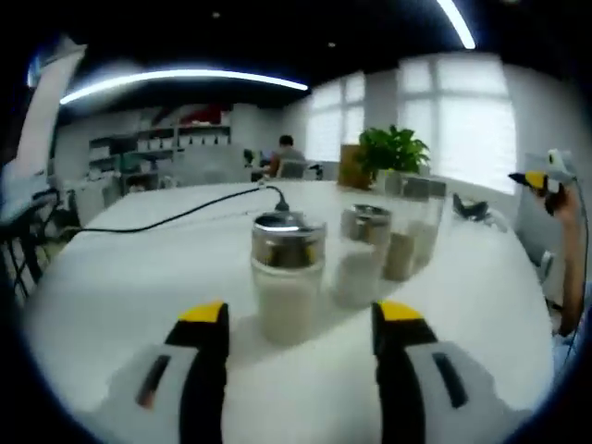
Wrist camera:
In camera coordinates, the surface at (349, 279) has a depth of 156 mm.
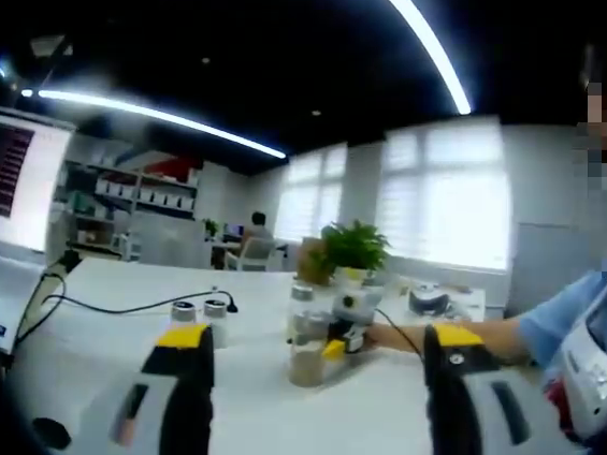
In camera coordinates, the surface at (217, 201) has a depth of 5183 mm.
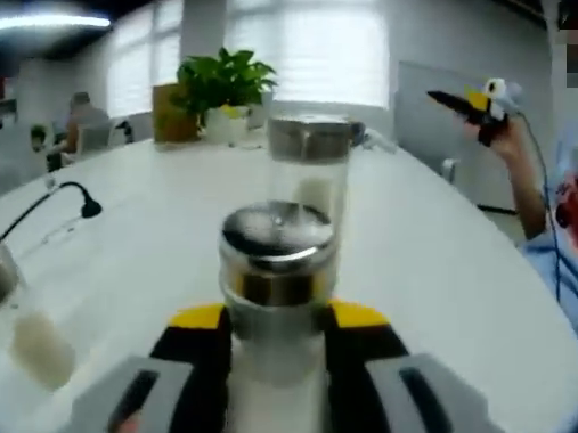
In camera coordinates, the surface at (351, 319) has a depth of 97 mm.
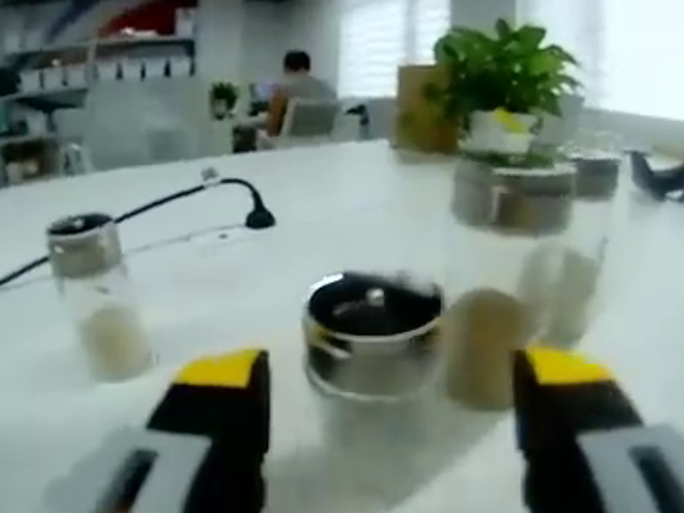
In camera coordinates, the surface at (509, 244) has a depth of 133 mm.
